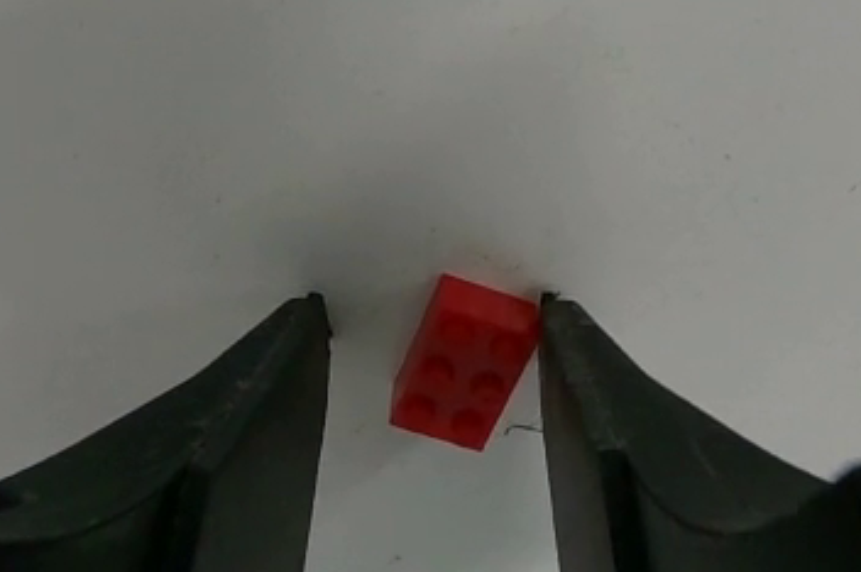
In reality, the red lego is 0.017 m wide.
